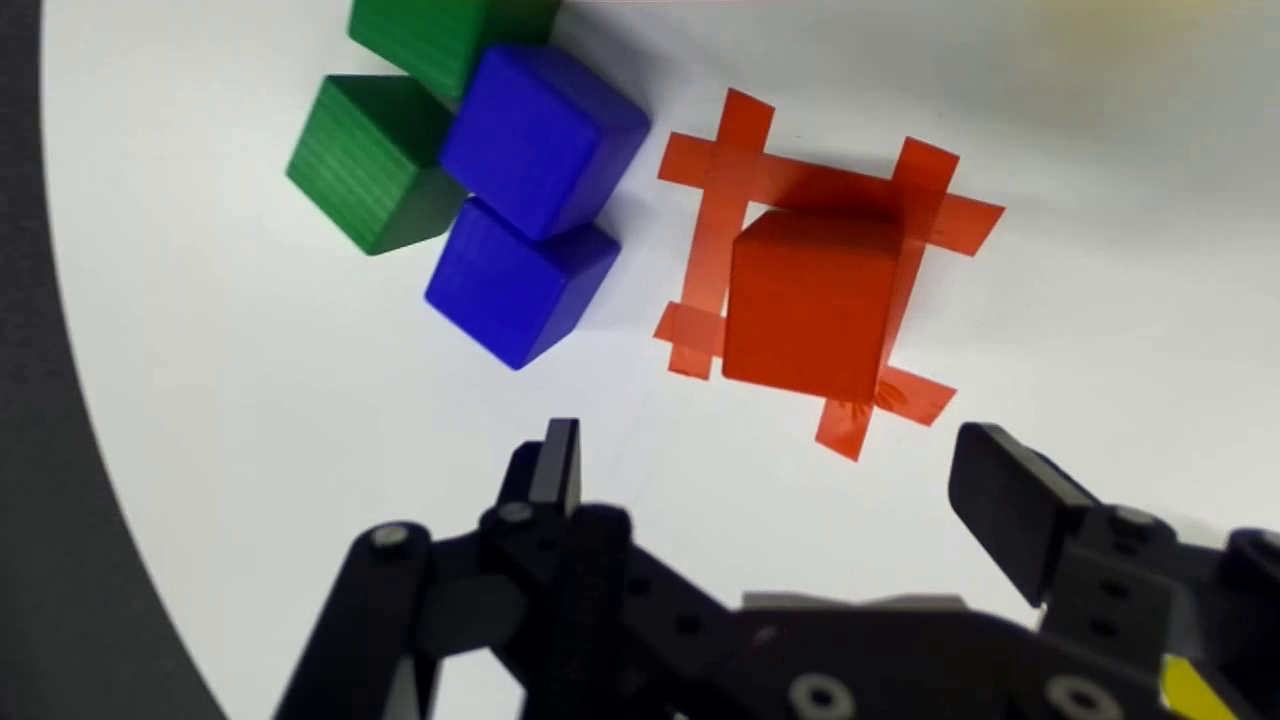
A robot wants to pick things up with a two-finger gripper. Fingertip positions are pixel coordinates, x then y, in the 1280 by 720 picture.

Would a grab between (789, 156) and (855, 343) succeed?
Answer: No

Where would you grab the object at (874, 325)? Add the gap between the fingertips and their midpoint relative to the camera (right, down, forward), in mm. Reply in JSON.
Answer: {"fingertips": [[720, 284], [926, 312]], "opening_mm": 69, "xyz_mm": [65, -21, 234]}

